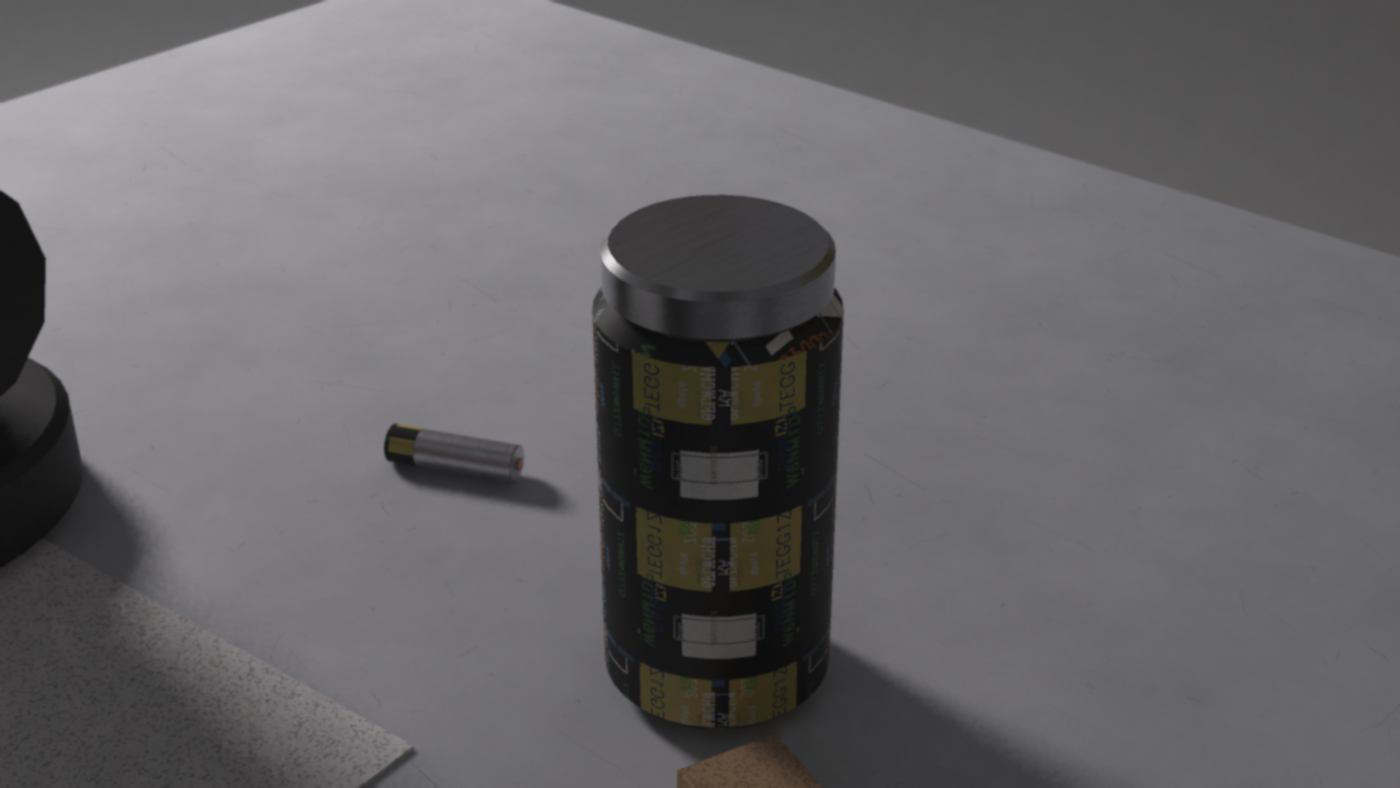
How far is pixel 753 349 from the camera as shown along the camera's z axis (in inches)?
19.37

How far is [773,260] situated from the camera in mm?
499

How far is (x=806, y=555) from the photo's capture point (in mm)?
534

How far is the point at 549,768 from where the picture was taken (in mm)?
546

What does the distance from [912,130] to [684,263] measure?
0.487m

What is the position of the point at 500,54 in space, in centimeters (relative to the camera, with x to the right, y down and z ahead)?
(-11.3, -19.3, 105.8)

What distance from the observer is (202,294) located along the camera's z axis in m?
0.805

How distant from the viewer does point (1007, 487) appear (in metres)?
0.673

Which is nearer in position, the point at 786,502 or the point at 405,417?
the point at 786,502

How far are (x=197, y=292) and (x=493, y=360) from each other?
0.147 metres

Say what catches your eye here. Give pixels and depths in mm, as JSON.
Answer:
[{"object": "jar", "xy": [717, 456], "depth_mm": 504}]

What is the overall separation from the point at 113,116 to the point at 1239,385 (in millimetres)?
592

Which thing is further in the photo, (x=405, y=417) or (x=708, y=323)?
(x=405, y=417)

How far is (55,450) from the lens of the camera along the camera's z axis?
640 mm

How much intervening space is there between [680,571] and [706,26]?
116.04 inches

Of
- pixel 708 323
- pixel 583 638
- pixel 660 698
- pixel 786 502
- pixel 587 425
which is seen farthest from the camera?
pixel 587 425

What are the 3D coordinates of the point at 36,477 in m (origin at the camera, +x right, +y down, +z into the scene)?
(-0.224, 0.028, 0.630)

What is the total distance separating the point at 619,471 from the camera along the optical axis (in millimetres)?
523
